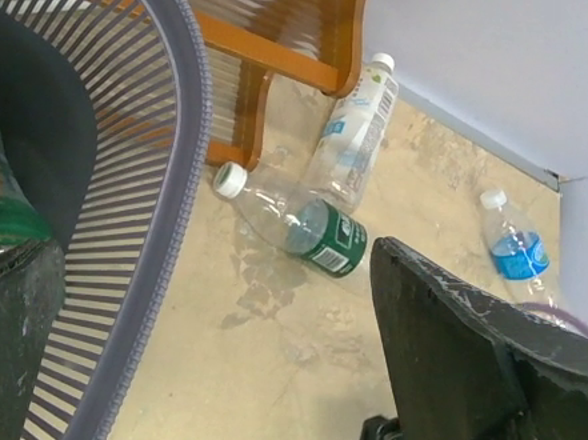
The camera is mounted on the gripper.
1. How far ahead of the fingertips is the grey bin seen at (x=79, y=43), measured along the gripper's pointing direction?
Around 16 centimetres
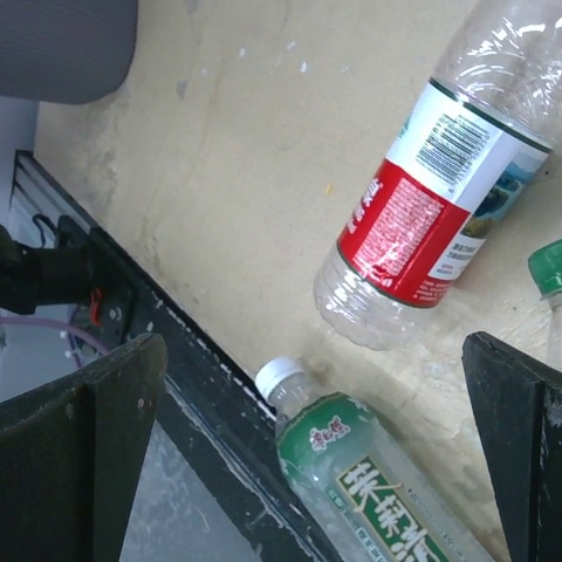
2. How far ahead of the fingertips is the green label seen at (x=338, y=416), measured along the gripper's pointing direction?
Around 4 centimetres
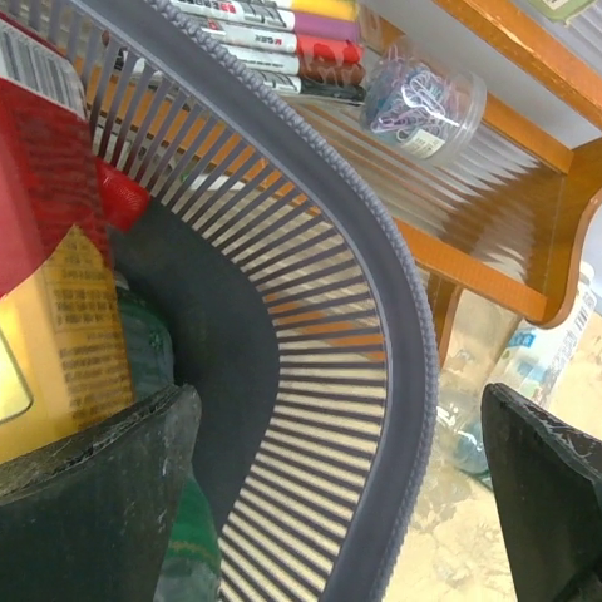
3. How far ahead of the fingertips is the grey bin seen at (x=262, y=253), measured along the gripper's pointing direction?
Around 8 centimetres
